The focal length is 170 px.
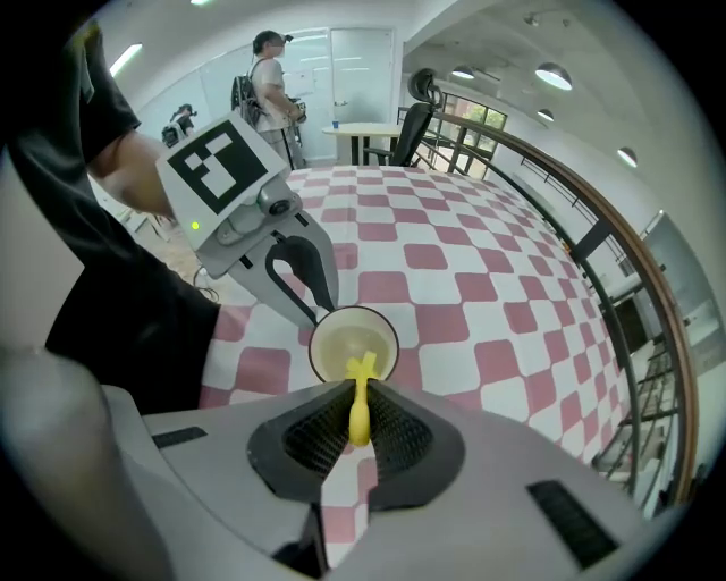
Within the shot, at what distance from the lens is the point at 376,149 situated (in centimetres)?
104.8

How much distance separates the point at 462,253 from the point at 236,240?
37.7cm

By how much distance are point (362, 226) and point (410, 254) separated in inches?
4.95

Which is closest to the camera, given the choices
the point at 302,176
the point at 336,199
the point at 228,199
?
the point at 228,199

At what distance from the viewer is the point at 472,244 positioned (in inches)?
13.52

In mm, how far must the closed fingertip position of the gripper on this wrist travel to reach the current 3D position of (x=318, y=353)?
55

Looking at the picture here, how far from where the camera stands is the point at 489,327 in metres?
0.244

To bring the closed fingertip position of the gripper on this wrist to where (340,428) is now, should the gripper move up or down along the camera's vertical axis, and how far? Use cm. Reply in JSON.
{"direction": "down", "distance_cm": 2.4}

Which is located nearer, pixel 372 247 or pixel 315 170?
pixel 372 247

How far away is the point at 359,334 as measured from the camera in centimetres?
16.3

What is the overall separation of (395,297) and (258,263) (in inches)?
7.89

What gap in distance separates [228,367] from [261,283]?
181 mm

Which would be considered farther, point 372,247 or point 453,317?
point 372,247

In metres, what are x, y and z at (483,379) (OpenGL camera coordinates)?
(0.173, -0.123, -0.202)

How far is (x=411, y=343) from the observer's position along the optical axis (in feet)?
0.764

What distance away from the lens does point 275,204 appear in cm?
11.1

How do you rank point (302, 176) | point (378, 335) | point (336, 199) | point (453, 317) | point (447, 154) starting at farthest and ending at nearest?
1. point (447, 154)
2. point (302, 176)
3. point (336, 199)
4. point (453, 317)
5. point (378, 335)

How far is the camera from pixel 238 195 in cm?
8.9

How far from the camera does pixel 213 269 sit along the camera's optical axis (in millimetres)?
106

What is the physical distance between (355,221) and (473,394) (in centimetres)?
39.1

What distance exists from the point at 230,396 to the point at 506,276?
0.537 m

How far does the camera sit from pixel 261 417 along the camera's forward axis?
0.052 m

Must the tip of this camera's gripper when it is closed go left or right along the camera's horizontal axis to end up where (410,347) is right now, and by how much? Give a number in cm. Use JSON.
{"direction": "right", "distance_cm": 7.2}

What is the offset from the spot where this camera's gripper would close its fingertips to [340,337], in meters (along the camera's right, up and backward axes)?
(-0.015, 0.012, -0.055)

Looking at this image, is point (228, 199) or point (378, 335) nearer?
point (228, 199)

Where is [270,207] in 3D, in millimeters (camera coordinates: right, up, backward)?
(-69, 65, -110)

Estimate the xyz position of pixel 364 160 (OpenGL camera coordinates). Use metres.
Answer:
(0.008, 1.291, -1.394)
